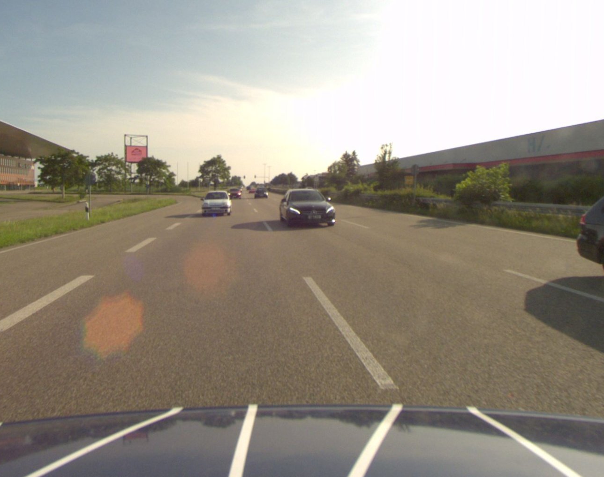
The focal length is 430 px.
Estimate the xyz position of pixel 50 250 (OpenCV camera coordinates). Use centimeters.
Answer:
(-727, 36, 1157)

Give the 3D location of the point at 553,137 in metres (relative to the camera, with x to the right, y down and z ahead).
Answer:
(32.33, -13.59, 59.20)

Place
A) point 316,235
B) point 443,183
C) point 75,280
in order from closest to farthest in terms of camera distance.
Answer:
point 75,280, point 316,235, point 443,183

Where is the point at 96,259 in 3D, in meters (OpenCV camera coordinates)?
(-5.11, 0.51, 10.09)

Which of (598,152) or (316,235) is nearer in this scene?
(316,235)

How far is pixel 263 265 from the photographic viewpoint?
907 centimetres

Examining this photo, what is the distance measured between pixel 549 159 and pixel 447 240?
5629cm

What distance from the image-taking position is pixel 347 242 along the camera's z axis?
41.1 ft

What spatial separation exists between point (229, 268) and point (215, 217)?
1503cm

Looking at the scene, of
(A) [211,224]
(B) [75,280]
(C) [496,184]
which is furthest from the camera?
(A) [211,224]

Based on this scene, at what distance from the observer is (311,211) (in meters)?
18.0

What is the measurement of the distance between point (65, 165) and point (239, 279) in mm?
73419

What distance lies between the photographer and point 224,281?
7634mm

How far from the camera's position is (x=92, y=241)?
13.7 metres

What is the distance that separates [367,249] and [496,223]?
682 cm

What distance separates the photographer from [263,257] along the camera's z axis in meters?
10.2

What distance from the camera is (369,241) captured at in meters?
13.1

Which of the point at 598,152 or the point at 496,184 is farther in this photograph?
the point at 598,152

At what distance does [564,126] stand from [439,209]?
45546mm

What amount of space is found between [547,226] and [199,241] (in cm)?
911

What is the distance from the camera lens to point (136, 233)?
52.6 feet

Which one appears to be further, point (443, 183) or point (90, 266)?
point (443, 183)

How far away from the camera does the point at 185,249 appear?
38.3 ft
